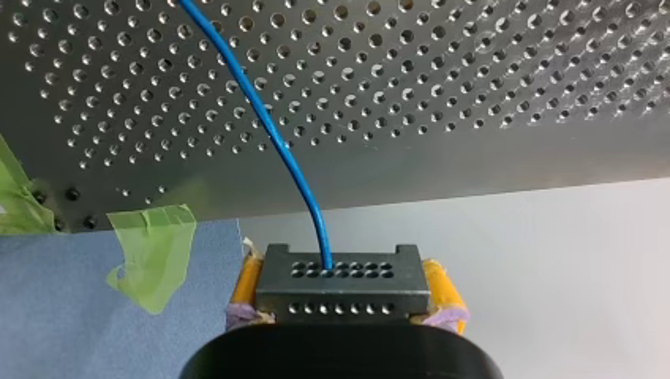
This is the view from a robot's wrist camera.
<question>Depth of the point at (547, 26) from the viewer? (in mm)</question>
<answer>Somewhere near 303 mm.</answer>
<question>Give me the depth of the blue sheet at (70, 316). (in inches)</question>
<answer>Approximately 21.6 in.</answer>
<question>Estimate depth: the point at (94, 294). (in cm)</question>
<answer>Around 55.0 cm.</answer>
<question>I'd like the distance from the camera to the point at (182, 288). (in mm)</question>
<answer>Looks like 568 mm.</answer>
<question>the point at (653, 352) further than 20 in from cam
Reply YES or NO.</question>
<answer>YES</answer>
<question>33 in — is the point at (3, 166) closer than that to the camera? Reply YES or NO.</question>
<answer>YES</answer>
